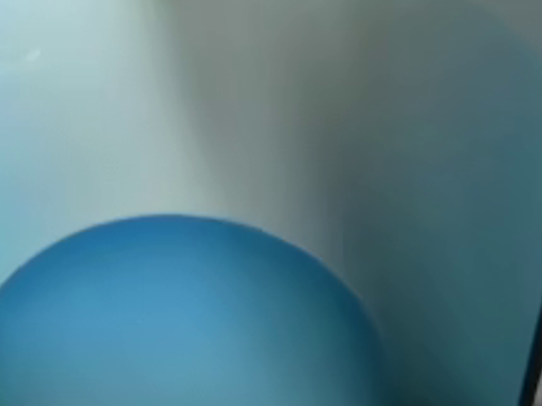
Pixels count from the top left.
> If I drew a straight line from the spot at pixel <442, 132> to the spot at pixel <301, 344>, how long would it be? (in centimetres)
approx. 2.3 cm
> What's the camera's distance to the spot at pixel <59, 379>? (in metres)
approx. 0.077 m
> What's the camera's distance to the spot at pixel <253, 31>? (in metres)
approx. 0.066 m
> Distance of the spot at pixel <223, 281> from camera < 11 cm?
yes
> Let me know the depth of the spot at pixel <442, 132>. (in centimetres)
approx. 7.1 cm
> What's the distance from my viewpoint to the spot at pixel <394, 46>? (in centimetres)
approx. 6.8 cm
